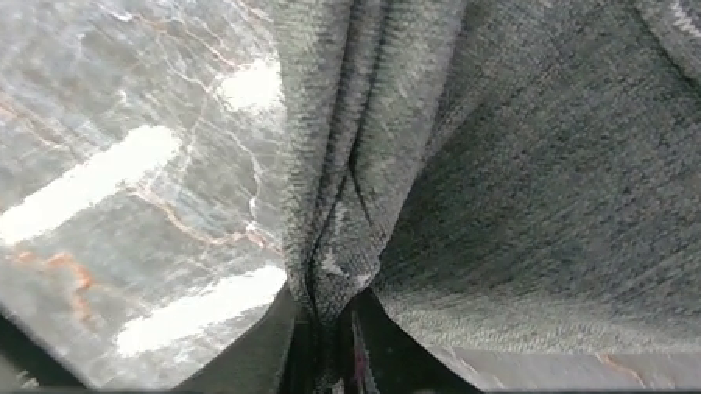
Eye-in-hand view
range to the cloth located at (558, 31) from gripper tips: 77 mm.
